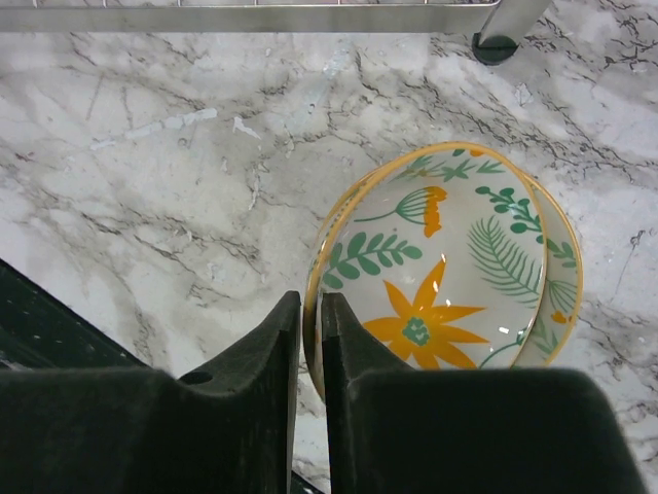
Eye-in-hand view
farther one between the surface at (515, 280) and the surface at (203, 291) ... the surface at (203, 291)
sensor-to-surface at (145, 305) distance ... 27.3 centimetres
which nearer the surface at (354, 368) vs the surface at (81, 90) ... the surface at (354, 368)
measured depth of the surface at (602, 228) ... 21.9 centimetres
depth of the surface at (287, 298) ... 13.3 centimetres
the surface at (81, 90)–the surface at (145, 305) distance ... 14.4 centimetres
